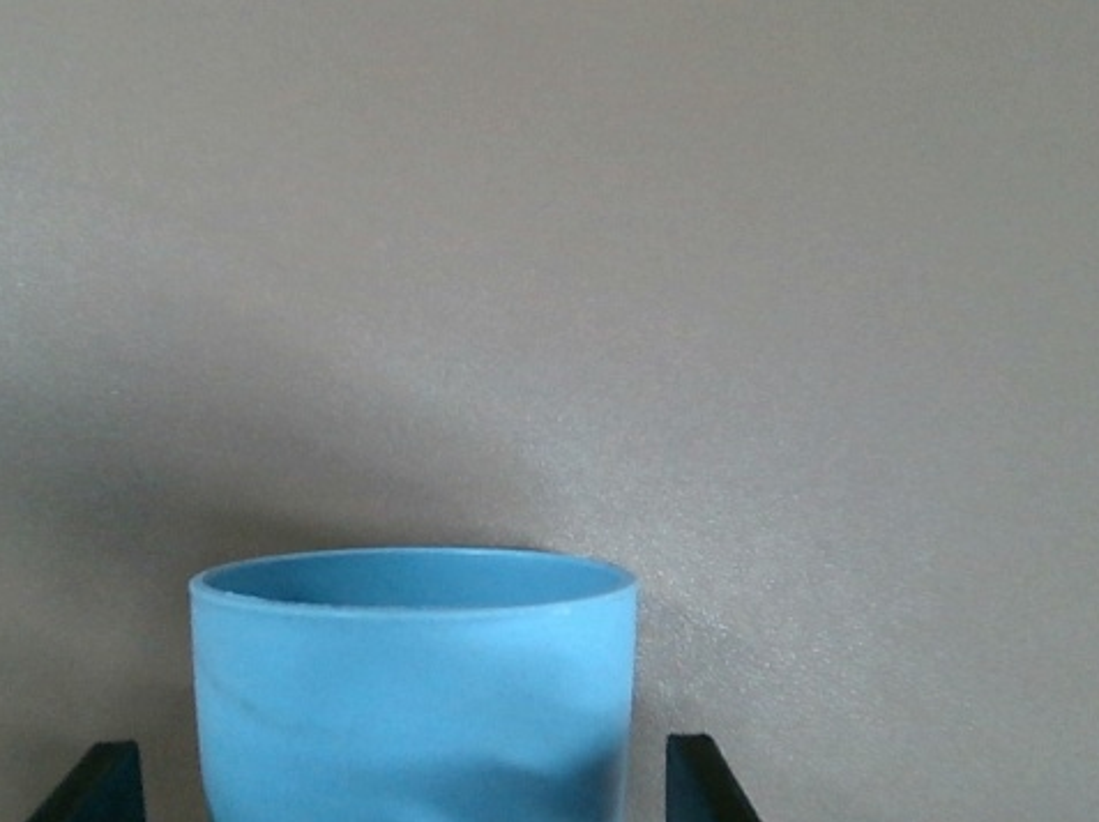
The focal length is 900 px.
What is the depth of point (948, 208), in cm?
20.5
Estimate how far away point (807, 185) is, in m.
0.205
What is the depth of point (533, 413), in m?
0.199
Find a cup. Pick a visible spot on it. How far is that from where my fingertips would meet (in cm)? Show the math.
Where the fingertips would meet: pixel (407, 767), depth: about 16.4 cm
Cup: pixel (411, 710), depth: about 12.8 cm
Forward = object depth - fingertip depth = 12.8 - 16.4 = -3.6 cm
Right of the fingertips: about 0.3 cm
Down from the fingertips: about -2.1 cm
Straight-line distance = sqrt(forward^2 + right^2 + down^2) = sqrt((-3.6)^2 + 0.3^2 + (-2.1)^2) = 4.2 cm
